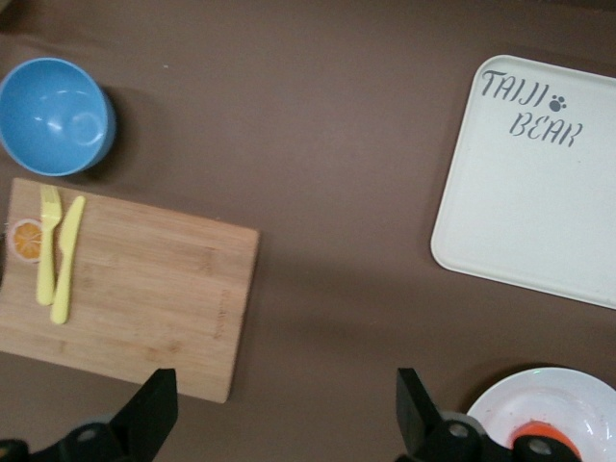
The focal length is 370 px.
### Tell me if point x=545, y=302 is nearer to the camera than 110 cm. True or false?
True

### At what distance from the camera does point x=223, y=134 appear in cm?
47.8

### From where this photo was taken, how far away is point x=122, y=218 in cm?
48.0

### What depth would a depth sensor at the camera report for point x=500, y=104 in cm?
45.7

